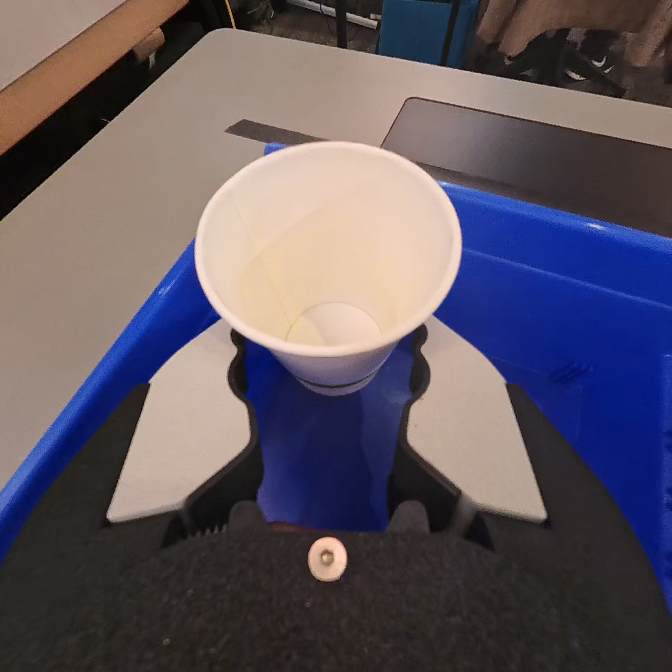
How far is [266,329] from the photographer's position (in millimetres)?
138

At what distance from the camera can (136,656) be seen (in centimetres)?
3.9

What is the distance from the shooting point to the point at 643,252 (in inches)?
4.67

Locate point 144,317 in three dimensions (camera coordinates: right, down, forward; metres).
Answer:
(-0.066, -0.007, 0.109)

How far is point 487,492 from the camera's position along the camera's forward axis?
0.205ft

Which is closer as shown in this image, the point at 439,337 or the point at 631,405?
the point at 439,337

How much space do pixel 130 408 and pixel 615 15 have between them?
65.96 inches

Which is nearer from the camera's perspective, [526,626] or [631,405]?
[526,626]

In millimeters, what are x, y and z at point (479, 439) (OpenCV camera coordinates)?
(33, 24, 73)

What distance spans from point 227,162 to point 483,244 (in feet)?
0.83

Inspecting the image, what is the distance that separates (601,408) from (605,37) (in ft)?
6.76

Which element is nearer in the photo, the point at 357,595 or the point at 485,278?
the point at 357,595

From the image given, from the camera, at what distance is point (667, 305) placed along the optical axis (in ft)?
0.43

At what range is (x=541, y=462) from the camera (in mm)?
68

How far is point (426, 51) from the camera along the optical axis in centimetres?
150.7

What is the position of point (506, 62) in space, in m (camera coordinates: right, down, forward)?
(0.776, -1.249, 1.469)

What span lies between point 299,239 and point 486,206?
0.08 meters

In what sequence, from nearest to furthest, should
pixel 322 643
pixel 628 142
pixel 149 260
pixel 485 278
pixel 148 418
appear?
1. pixel 322 643
2. pixel 148 418
3. pixel 485 278
4. pixel 149 260
5. pixel 628 142

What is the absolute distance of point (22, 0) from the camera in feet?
1.11

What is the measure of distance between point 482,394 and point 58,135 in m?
0.48

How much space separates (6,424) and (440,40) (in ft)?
6.64

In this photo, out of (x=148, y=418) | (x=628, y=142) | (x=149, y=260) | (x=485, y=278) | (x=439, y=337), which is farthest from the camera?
(x=628, y=142)

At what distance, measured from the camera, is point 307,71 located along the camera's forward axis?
1.154 ft
